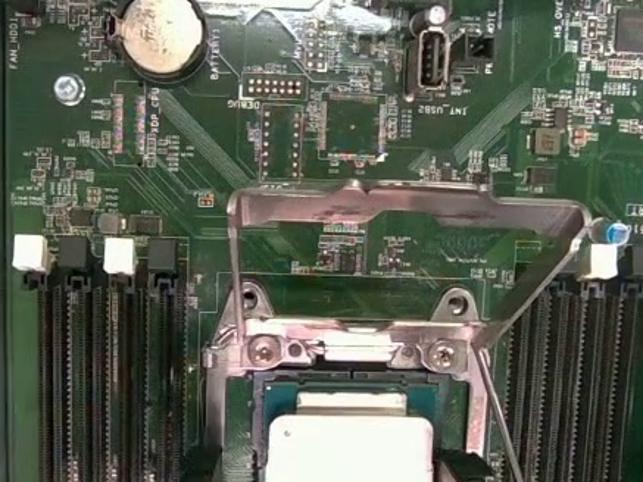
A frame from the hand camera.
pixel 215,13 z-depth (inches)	5.8
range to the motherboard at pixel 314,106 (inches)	6.0
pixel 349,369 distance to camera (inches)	6.1
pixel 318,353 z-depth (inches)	6.0
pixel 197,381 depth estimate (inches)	6.1
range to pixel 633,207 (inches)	6.4
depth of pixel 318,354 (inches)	6.0
